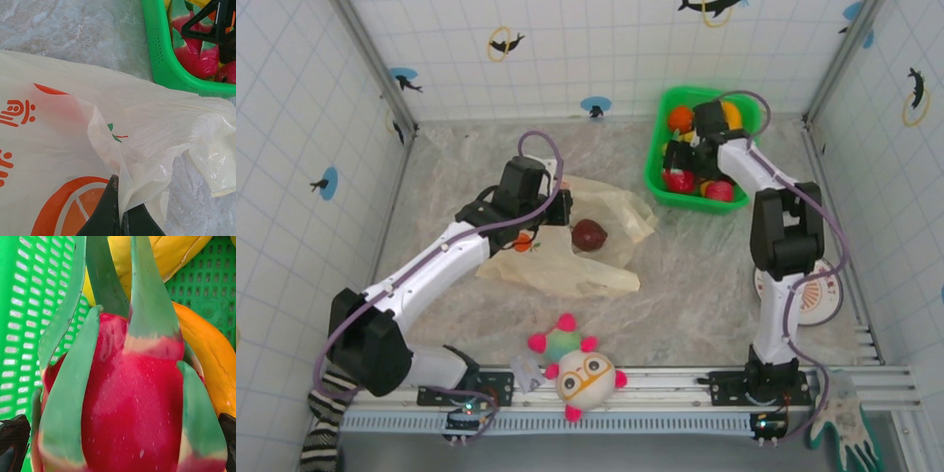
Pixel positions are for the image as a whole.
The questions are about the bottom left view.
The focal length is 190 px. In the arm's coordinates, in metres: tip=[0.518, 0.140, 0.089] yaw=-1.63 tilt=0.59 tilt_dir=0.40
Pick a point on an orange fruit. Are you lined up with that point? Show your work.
Orange fruit: pixel (215, 369)
Where the gripper would land: (122, 424)
Offset right in the picture ≈ 0.050 m
Offset up in the picture ≈ 0.026 m
Picture right, in the arm's axes = (cos(yaw), sin(yaw)) = (cos(-1.63), sin(-1.63)) = (-0.059, -0.998)
Picture up, in the arm's axes = (-sin(yaw), cos(yaw)) = (0.998, -0.059)
Move = offset right × picture right + offset up × picture up = 0.050 × (-0.059, -0.998) + 0.026 × (0.998, -0.059) = (0.023, -0.051) m
Goal = tip + move = (0.518, 0.140) + (0.023, -0.051) = (0.541, 0.089) m
Length of the move = √(0.023² + (-0.051)²) = 0.056 m
Lined up (within 0.02 m)? 0.056 ≥ 0.02, so no
